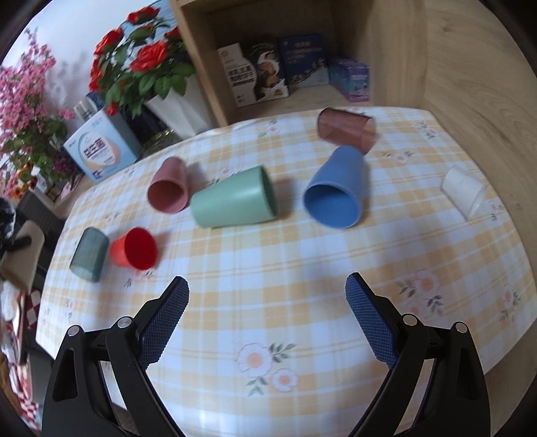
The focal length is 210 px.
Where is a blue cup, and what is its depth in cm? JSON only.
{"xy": [334, 193], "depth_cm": 27.2}
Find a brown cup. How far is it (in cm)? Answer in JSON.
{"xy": [342, 128], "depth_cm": 30.5}
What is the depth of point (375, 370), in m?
0.148
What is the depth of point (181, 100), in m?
0.383
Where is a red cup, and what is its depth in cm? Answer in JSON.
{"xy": [135, 251], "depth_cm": 26.2}
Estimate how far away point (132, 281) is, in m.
0.278
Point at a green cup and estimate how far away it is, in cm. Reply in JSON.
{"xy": [243, 199], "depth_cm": 24.0}
